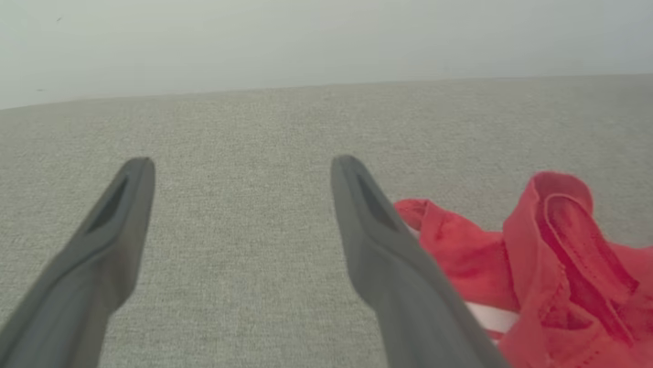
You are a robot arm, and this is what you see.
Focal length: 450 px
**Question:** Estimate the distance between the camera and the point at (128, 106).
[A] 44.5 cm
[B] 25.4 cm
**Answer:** A

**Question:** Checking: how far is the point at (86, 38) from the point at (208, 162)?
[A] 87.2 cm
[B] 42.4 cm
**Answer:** B

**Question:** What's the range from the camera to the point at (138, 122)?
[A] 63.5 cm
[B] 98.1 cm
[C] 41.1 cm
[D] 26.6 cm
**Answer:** C

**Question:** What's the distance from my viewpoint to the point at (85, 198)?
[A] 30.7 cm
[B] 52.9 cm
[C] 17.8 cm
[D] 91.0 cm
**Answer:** A

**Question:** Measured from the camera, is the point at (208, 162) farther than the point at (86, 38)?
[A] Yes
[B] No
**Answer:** B

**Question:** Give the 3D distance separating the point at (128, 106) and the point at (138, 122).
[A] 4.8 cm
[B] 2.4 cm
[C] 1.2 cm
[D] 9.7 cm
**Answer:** A

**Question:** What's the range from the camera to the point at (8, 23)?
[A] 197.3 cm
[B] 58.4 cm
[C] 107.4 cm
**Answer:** B

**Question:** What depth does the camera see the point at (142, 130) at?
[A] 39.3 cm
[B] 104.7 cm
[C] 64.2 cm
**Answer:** A

